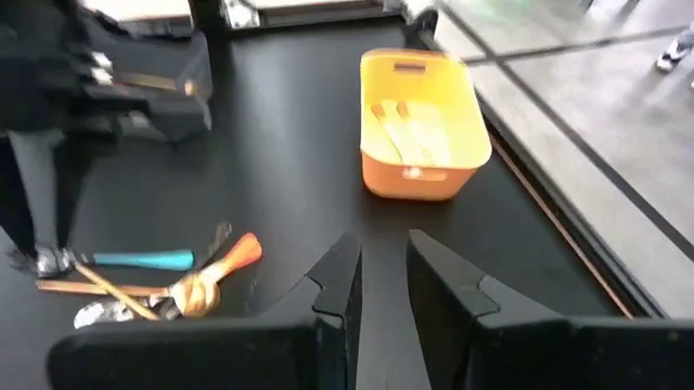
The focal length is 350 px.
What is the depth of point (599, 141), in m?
1.682
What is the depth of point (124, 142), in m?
0.486
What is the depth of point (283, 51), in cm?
65.1
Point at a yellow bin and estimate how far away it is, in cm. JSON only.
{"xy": [425, 137], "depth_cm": 51.3}
